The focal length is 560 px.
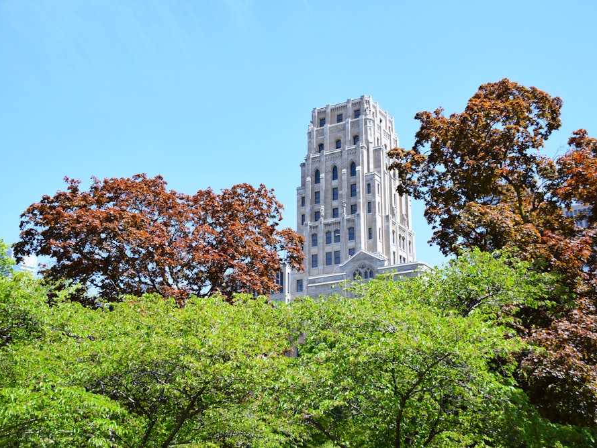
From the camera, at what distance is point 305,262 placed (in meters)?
76.1

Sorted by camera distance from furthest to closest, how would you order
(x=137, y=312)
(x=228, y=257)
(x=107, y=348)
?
1. (x=228, y=257)
2. (x=137, y=312)
3. (x=107, y=348)

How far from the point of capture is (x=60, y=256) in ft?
83.8

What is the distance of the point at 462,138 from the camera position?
21.7m

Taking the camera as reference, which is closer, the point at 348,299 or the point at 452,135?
the point at 348,299

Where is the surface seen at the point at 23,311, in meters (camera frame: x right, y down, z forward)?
(-7.01, 2.23, 14.36)

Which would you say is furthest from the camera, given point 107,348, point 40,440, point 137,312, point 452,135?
point 452,135

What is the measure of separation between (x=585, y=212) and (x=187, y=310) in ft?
38.5

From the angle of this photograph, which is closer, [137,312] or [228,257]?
[137,312]

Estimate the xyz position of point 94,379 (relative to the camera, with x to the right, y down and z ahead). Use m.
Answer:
(-5.37, 4.10, 14.75)

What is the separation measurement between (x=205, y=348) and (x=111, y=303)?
21.9 feet

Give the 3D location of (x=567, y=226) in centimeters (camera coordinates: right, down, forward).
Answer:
(944, 7, 1925)

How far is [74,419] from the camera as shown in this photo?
12.9m

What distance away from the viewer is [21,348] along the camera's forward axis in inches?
587

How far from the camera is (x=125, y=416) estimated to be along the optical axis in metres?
14.6

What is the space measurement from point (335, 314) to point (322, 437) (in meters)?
7.10

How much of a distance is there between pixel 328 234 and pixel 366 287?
5962 centimetres

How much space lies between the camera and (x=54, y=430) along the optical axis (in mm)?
12215

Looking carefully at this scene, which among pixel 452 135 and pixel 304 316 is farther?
pixel 452 135

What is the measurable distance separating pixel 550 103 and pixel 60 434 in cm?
2030

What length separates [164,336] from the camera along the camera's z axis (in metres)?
14.8

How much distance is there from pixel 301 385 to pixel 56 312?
688 cm

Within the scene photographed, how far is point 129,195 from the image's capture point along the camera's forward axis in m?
27.5
